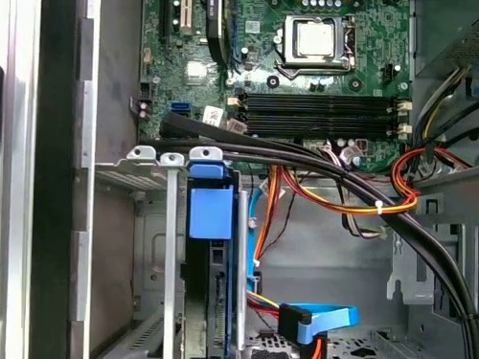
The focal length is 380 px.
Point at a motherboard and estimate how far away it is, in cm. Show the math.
Location: (300, 64)
Edge pixels: (140, 78), (410, 78)
Apparent span = 410 − 140 = 270 px
True span ≈ 24.7 cm
Depth = focal length × true span ÷ apparent span = 380 × 24.7 ÷ 270 = 34.8 cm
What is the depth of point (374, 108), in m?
0.34
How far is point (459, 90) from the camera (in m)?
0.35
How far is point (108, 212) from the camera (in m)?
0.28
